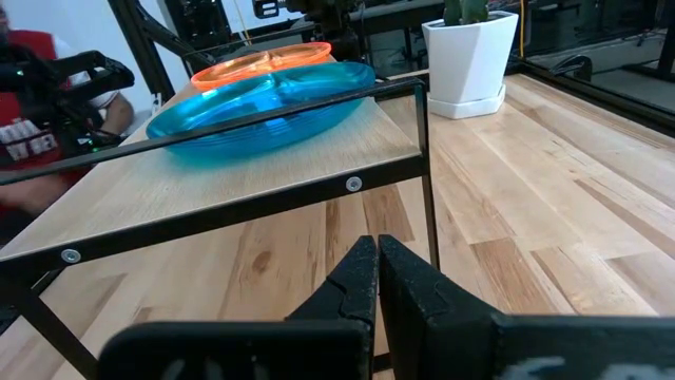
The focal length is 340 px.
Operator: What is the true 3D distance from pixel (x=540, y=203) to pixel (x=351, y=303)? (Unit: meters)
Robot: 0.339 m.
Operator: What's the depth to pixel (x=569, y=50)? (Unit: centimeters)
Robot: 358.0 cm.
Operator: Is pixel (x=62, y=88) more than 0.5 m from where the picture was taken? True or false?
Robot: True.
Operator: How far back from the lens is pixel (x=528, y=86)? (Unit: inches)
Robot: 24.6 in.
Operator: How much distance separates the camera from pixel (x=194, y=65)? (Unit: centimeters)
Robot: 66.5 cm.
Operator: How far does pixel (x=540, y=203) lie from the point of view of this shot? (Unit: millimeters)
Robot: 341 mm.
